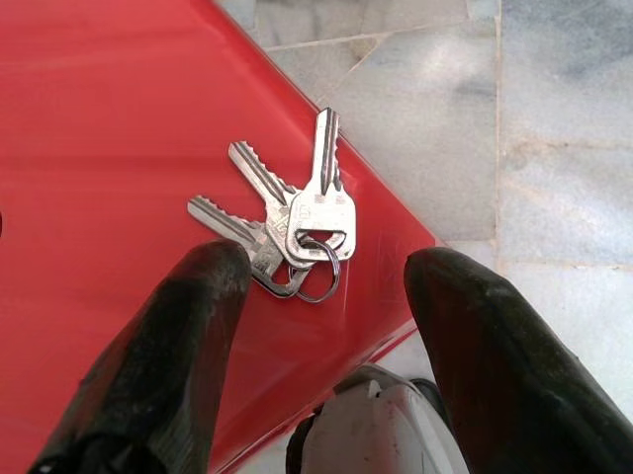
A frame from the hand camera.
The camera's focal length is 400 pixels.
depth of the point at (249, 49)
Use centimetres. 14.5 centimetres
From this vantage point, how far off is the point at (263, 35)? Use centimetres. 64.0 centimetres
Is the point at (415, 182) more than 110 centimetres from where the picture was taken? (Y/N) N
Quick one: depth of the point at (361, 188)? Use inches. 5.0 inches
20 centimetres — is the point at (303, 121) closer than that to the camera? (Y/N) Y
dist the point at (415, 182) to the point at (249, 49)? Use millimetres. 426 millimetres
